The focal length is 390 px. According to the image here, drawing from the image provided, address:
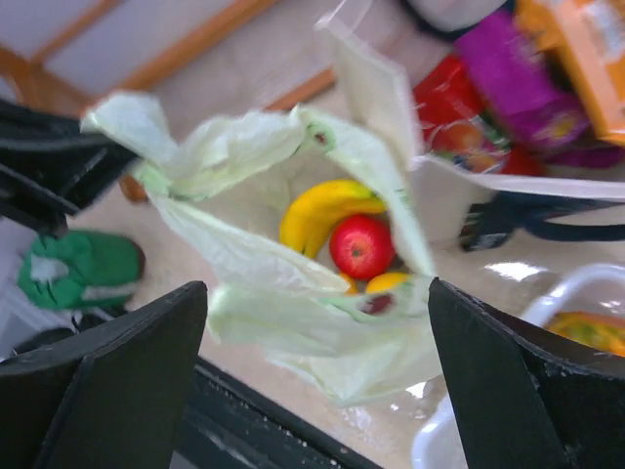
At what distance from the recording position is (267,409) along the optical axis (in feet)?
1.680

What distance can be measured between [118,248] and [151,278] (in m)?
0.073

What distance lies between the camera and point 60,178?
0.272m

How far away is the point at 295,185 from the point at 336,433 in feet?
1.034

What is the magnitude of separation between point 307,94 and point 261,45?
5.45 inches

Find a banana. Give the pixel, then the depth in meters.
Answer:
(317,209), 0.441 meters

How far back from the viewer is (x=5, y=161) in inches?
9.54

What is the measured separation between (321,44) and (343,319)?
430mm

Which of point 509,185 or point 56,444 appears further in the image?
point 509,185

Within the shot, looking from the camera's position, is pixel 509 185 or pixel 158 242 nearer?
pixel 509 185

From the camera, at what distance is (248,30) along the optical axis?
601 mm

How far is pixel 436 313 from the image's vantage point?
138mm

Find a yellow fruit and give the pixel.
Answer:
(390,281)

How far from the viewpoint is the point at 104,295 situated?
534 mm

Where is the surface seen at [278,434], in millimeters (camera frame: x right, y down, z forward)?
(-54, 254, 500)

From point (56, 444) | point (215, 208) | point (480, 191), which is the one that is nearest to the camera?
point (56, 444)

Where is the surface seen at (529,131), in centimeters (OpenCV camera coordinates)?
(18.0, -9.4, 32.8)

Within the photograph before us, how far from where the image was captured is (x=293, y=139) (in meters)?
0.348

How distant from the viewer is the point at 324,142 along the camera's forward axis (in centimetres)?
36.2
